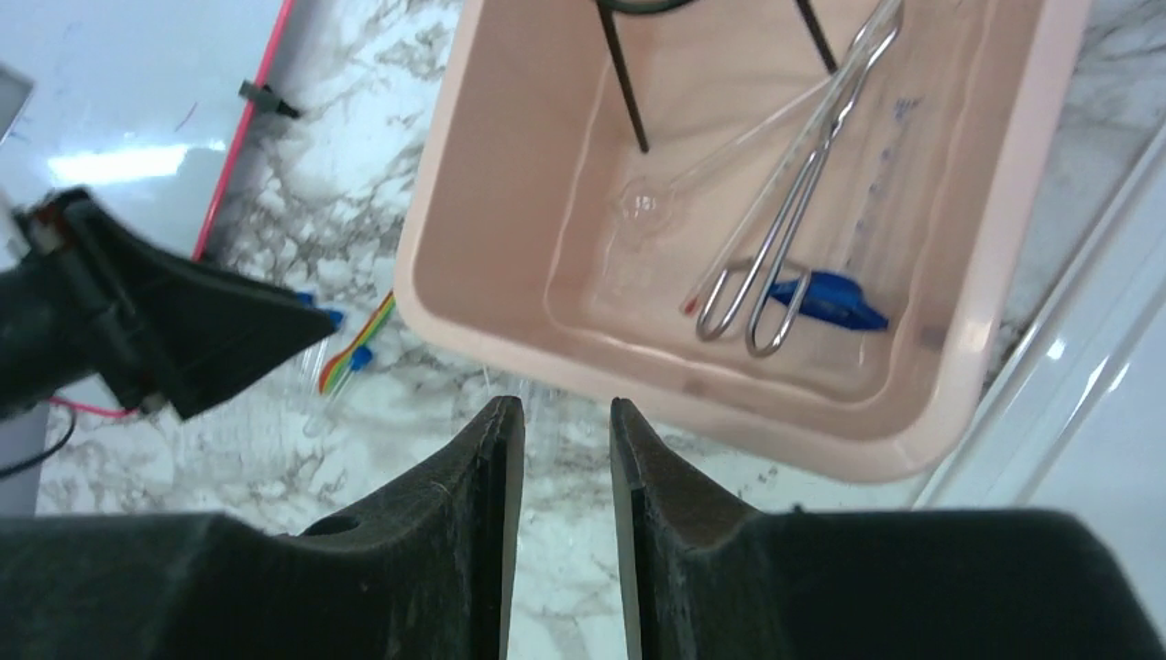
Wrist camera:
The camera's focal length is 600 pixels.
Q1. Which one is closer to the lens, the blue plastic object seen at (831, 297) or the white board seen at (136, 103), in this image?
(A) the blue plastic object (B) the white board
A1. (A) the blue plastic object

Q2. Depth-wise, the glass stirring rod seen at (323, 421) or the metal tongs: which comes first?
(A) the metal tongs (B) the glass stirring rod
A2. (A) the metal tongs

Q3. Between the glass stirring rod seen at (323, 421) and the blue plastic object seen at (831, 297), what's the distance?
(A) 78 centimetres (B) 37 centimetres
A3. (B) 37 centimetres

